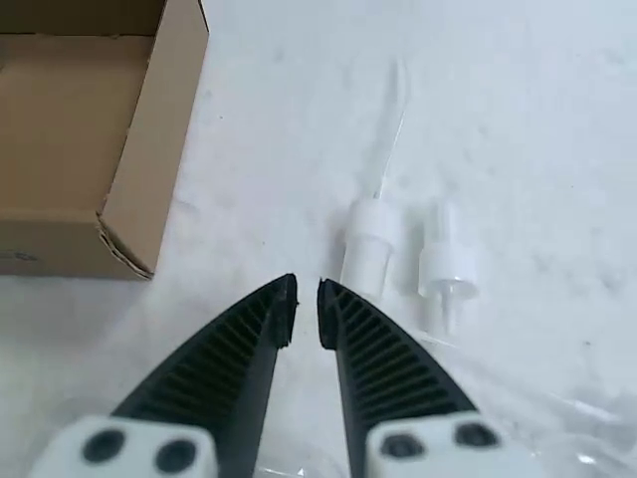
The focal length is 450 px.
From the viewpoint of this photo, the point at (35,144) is 0.231 meters away.
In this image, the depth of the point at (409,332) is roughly 0.187 meters.
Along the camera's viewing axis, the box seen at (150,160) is 0.187 meters out.
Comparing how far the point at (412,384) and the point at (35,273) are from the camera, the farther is the point at (35,273).
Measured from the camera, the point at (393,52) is 0.268 meters away.
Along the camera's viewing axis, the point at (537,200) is 0.218 meters out.
